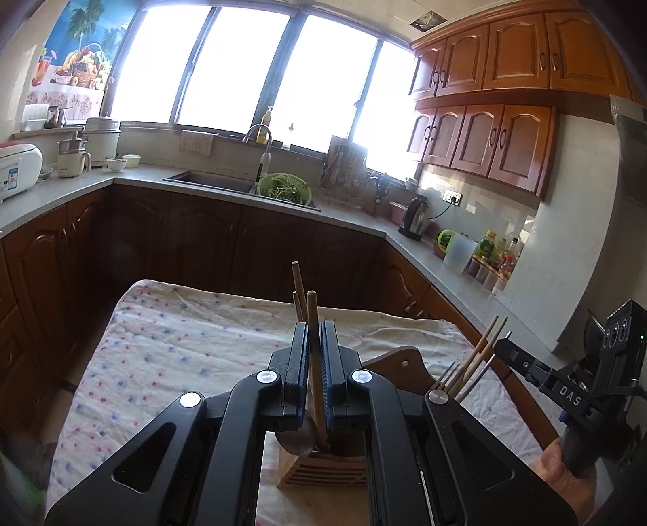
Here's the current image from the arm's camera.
Of the spot at pixel column 407, row 272 and the spot at pixel column 237, row 293, the one farther from the camera is the spot at pixel column 237, row 293.
Seen from the camera, the spot at pixel column 408, row 409 lies at a depth of 6.7 cm.
The segment joining the spot at pixel column 237, row 293 and the spot at pixel column 196, row 71 has a length of 164.0 cm.
From the viewpoint of this photo, the spot at pixel column 339, row 88 is 150.4 cm away.
The z-distance from the camera to the spot at pixel column 472, row 91 is 81.6 cm.
Relative to the camera, the spot at pixel column 196, row 71 sits at a depth of 128.1 cm.
Relative to the camera, the spot at pixel column 195, row 276 sits at a depth of 119.3 cm.
